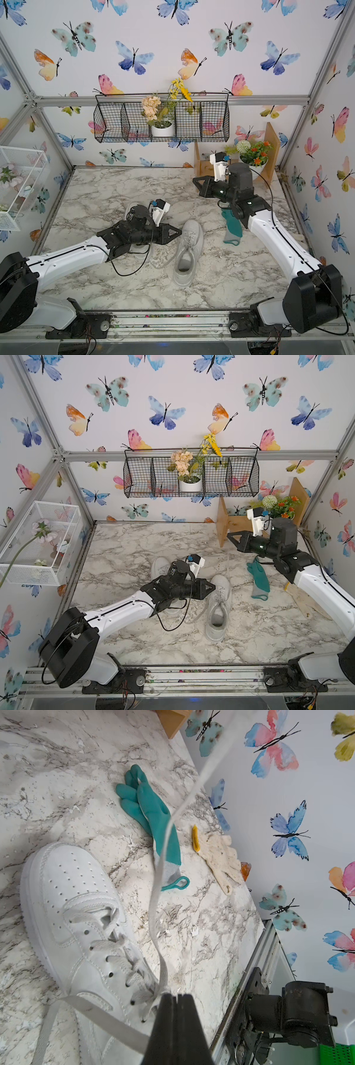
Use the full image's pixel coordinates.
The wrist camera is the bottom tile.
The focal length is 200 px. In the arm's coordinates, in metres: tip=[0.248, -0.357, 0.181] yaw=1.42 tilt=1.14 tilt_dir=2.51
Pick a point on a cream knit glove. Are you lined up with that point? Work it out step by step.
Cream knit glove: pixel (221, 857)
Going straight down, the gripper lands at: (98, 1002)
Gap right in the picture ≈ 0.302 m
Gap up in the picture ≈ 0.299 m
Picture right, in the arm's axes = (cos(yaw), sin(yaw)) = (cos(1.42), sin(1.42)) = (0.150, 0.989)
Picture up, in the arm's axes = (-sin(yaw), cos(yaw)) = (-0.989, 0.150)
Move = gap right * picture right + gap up * picture up = 0.302 * (0.150, 0.989) + 0.299 * (-0.989, 0.150) = (-0.250, 0.344) m
Target = tip + move = (0.248, -0.357) + (-0.250, 0.344) = (-0.002, -0.013) m
Distance to move = sqrt((-0.250)^2 + 0.344^2) = 0.425 m
Lined up (within 0.02 m)? 0.425 >= 0.02, so no
